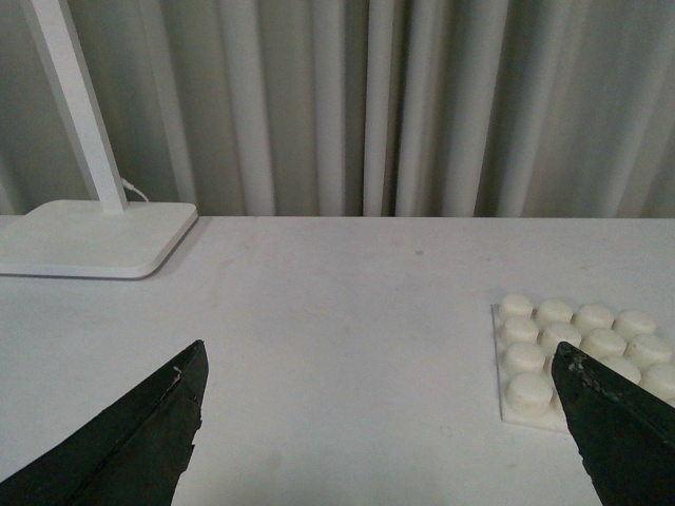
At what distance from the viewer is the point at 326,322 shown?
0.377 m

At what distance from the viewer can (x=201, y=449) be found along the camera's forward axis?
26.6 cm

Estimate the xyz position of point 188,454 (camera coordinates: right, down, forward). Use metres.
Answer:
(-0.033, 0.043, 0.091)

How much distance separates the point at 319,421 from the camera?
28.5cm

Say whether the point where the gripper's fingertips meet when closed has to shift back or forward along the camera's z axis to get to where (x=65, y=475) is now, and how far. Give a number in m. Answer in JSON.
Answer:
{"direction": "back", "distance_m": 0.038}

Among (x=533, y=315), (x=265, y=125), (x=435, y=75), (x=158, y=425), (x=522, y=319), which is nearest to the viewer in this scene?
(x=158, y=425)

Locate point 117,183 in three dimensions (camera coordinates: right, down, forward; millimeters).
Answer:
(-269, -91, 510)

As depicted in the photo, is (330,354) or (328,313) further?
(328,313)

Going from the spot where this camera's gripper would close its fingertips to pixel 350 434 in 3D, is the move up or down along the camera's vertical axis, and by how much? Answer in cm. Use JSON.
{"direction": "down", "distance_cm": 9.4}

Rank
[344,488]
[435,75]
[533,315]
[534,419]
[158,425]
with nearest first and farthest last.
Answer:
[158,425] < [344,488] < [534,419] < [533,315] < [435,75]

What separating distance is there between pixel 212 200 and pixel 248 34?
0.231m

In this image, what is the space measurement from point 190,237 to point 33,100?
27.4 cm

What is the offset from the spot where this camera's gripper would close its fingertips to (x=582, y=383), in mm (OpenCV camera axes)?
(43, 4, -13)

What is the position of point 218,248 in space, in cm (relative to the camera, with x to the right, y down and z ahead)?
(-14.2, -1.2, 50.0)

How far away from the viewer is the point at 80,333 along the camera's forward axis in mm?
360

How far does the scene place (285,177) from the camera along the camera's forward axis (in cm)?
59.1

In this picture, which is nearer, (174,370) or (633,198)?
(174,370)

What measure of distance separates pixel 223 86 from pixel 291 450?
1.452ft

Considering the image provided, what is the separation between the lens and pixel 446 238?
20.34 inches

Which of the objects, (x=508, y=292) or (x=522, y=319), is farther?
(x=508, y=292)

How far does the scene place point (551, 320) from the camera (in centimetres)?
34.8

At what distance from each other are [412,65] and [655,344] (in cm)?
36.2

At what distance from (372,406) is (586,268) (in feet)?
1.005

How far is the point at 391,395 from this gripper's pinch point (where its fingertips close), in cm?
21.9

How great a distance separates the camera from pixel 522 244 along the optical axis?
504 millimetres

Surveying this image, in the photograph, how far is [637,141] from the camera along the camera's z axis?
50.1cm

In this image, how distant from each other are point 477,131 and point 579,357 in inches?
18.32
